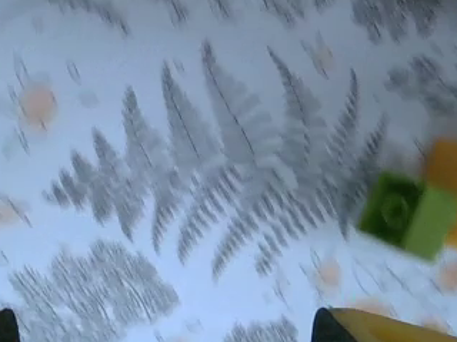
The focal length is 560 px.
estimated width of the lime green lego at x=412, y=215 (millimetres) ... 36
